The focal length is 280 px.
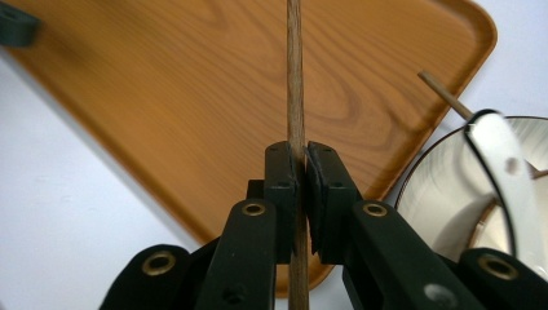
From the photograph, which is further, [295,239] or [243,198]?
[243,198]

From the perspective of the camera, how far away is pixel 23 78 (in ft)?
0.649

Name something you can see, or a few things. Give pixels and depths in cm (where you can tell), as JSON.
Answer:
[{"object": "chopstick", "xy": [295, 71]}, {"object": "white spoon", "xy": [502, 160], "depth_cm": 9.4}, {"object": "tray", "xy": [160, 83], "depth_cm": 19.8}]

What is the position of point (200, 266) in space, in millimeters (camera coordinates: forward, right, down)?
(65, -17, 26)

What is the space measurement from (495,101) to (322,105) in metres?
0.127

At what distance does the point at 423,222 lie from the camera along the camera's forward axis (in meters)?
0.158

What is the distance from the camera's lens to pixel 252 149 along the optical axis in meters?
0.183

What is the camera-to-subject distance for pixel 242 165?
0.586 ft

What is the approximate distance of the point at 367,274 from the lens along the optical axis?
0.222 ft

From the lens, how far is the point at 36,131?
18.5cm

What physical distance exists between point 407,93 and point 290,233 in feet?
0.538

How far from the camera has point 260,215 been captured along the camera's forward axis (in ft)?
0.228

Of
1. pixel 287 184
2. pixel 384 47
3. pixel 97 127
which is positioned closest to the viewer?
pixel 287 184

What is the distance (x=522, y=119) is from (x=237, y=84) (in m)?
0.177

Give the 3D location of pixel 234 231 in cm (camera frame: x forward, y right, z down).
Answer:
(6.3, -0.9, 1.7)

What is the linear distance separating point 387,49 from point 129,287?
22.2 centimetres

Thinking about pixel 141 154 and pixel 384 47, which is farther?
pixel 384 47

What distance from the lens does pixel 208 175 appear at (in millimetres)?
176
